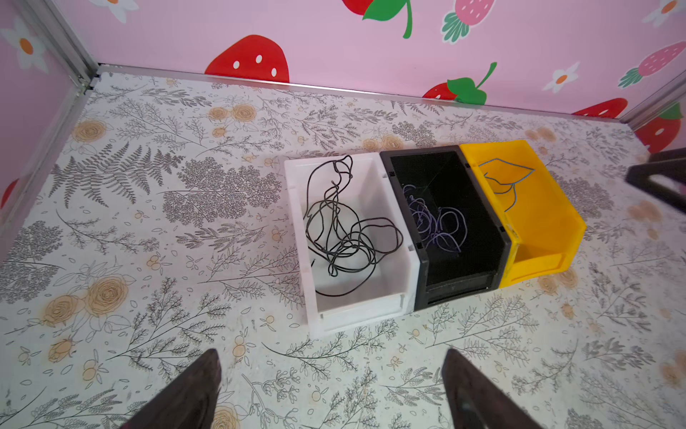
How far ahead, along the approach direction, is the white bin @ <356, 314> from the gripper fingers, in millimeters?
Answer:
128 mm
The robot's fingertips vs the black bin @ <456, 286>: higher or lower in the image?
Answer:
Lower
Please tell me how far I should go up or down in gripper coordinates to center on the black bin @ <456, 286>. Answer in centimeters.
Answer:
Down: 10.3 cm
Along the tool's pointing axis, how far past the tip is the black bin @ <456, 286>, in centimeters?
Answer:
16.3 cm
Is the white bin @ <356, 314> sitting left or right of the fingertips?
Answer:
Right
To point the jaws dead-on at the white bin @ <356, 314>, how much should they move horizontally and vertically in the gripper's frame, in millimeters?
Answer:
Right: 28 mm, down: 107 mm
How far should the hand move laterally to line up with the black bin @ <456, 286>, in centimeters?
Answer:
Right: 15.2 cm
